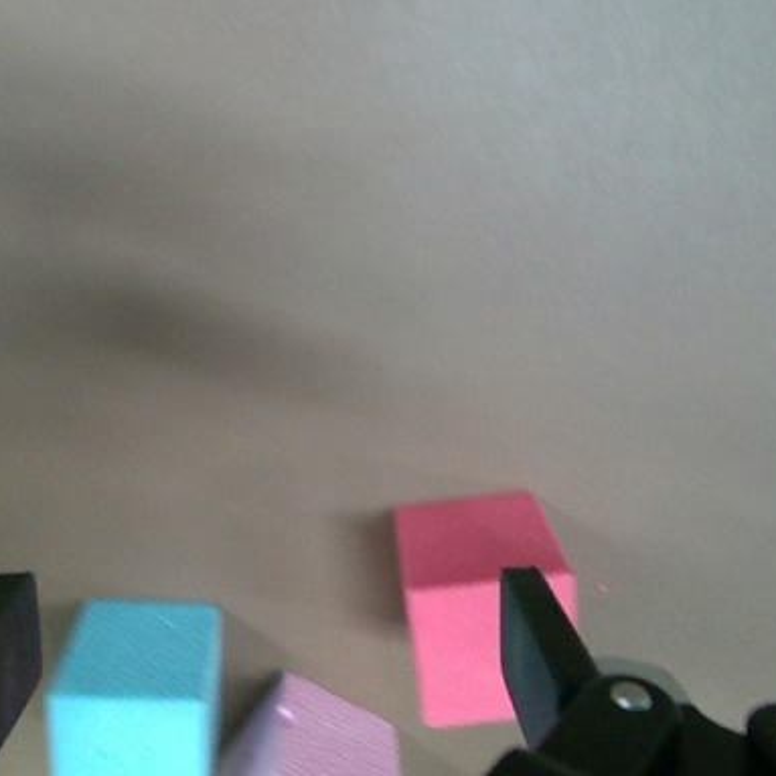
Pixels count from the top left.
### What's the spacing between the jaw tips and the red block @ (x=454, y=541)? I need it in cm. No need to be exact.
16 cm

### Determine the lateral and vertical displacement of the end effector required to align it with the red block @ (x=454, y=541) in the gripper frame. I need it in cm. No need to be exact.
right 6 cm / down 5 cm

